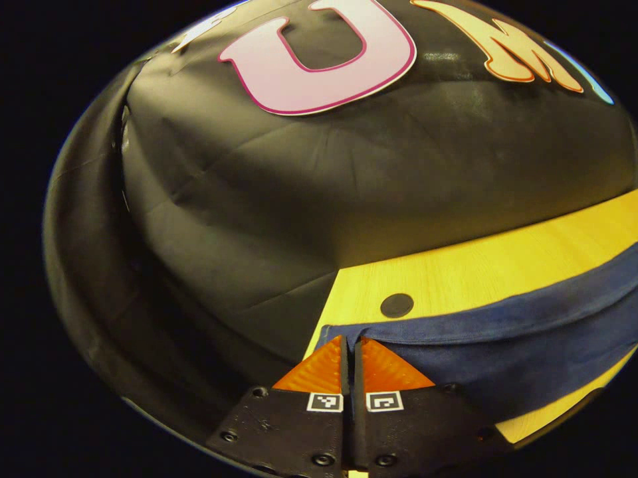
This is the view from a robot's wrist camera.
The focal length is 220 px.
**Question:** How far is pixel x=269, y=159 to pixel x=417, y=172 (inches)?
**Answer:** around 7in

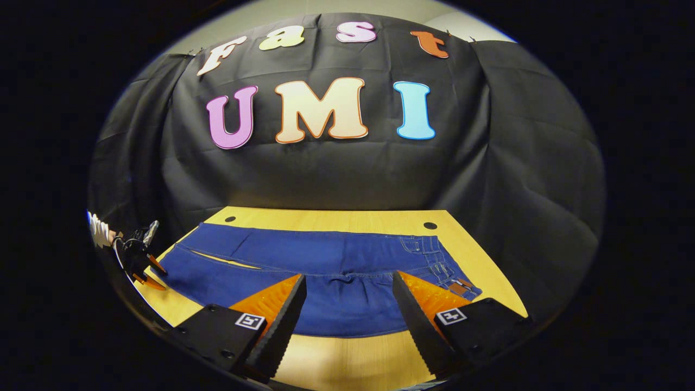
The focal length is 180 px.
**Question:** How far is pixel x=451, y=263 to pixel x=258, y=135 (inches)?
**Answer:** around 32in

